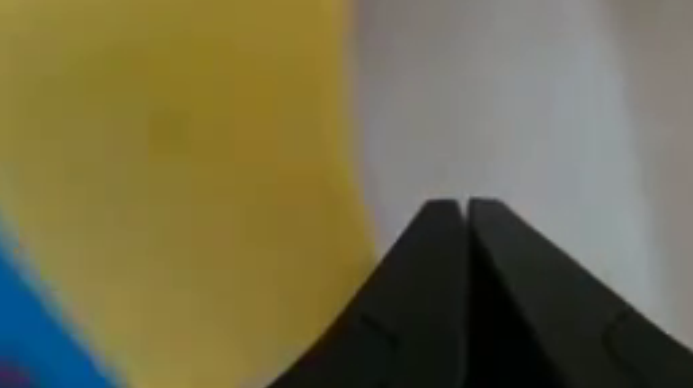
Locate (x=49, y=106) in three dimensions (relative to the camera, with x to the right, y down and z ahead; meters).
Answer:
(-0.046, -0.014, 0.138)

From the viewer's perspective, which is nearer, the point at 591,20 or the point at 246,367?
the point at 591,20

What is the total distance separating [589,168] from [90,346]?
0.092m

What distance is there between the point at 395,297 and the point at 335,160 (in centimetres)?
6.8

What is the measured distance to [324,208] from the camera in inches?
5.87

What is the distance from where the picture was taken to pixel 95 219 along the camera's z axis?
0.148 metres

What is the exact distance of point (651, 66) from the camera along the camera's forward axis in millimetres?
139

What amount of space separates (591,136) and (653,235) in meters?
0.023

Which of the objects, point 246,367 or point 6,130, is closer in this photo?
point 6,130

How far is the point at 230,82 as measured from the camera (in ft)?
0.453

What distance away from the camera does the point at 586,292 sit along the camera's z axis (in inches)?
3.17

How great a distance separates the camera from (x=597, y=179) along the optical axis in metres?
0.149

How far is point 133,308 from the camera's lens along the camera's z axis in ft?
0.510

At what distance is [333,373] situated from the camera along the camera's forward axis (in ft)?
0.218

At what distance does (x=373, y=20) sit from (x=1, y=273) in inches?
3.01

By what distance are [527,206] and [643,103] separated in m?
0.026

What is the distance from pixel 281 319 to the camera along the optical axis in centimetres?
15.8

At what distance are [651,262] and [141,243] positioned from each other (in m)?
0.089

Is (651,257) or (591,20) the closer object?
(591,20)

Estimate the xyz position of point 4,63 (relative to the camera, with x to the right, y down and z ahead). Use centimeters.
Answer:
(-5.3, -2.0, 13.5)

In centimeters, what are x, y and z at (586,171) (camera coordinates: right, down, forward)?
(4.1, -0.4, 14.8)
